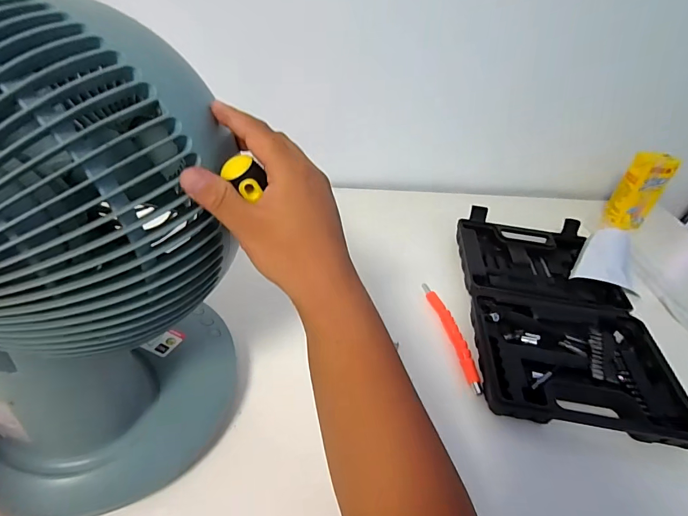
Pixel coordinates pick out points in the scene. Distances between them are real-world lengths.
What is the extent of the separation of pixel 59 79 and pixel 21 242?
83mm

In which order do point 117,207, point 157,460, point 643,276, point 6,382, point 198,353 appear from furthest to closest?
point 643,276 → point 198,353 → point 157,460 → point 6,382 → point 117,207

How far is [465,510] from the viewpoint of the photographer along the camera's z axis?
276mm

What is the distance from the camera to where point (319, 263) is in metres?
0.227

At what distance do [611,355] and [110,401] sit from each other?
51.8cm

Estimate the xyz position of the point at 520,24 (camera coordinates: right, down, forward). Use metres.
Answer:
(0.410, -0.549, 0.959)

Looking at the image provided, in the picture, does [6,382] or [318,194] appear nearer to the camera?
[318,194]

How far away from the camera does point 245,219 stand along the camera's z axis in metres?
0.227

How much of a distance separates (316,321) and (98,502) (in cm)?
27.5

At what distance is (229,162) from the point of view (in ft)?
0.782

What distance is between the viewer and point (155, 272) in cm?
23.0

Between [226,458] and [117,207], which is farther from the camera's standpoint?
[226,458]

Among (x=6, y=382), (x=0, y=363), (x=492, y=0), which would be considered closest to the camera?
(x=0, y=363)

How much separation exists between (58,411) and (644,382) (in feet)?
1.926

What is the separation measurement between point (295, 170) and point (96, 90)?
11.2 cm

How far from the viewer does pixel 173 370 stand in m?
0.375

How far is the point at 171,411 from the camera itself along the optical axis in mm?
357

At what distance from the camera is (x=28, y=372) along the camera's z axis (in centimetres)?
28.0

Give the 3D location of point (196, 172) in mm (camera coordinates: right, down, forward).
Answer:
(-84, -49, 220)

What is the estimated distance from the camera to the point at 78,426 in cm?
30.8

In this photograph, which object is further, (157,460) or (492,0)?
(492,0)

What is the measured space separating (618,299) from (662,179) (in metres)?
0.282

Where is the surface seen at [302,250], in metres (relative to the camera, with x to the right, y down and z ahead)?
(-0.024, -0.004, 0.224)
